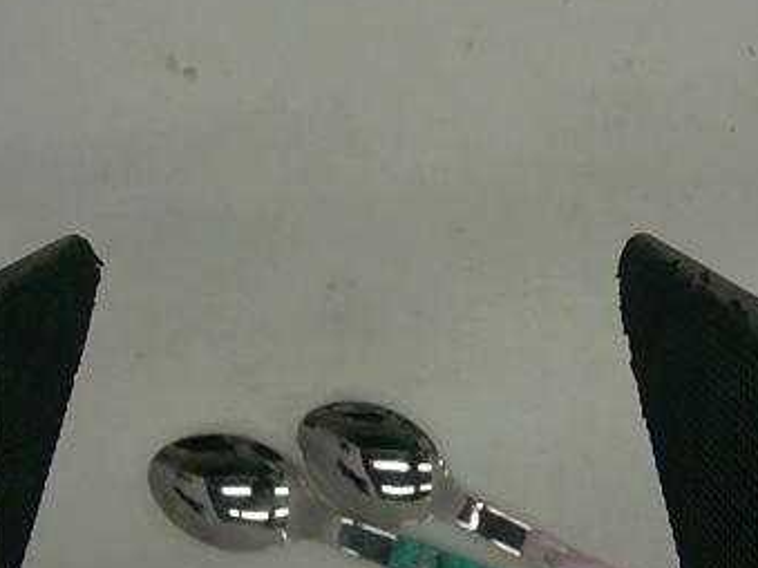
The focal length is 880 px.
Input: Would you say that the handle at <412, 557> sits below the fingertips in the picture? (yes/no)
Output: Yes.
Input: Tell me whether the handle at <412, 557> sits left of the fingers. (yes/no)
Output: No
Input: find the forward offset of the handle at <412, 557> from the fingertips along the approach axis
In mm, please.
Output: 26 mm or so.
